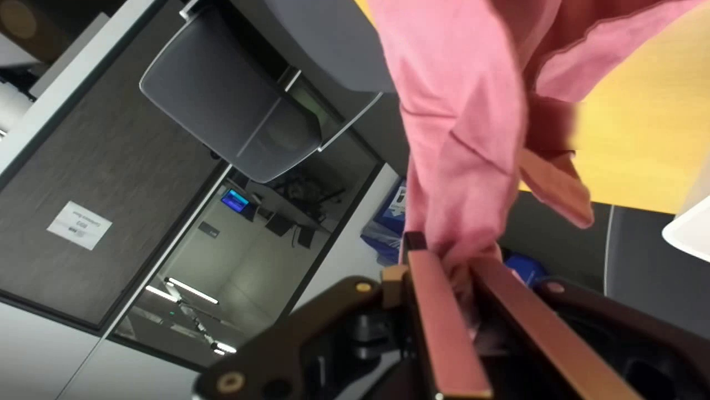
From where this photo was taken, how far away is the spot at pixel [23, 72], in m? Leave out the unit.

2.287

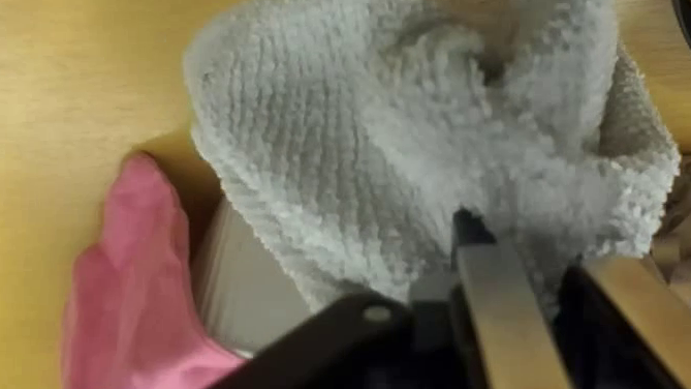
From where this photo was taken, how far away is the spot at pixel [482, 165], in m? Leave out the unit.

0.151

